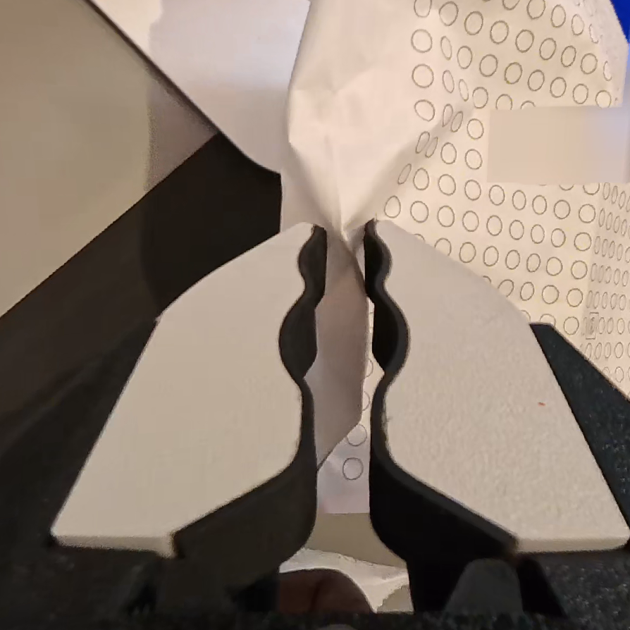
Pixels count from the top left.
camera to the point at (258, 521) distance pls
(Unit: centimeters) 7.1 cm
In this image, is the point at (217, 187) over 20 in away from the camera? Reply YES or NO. NO
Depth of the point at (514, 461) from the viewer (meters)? 0.072 m
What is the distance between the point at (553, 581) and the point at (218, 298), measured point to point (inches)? 2.6 in
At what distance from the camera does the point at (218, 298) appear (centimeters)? 10.1 cm
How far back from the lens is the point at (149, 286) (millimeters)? 208 mm
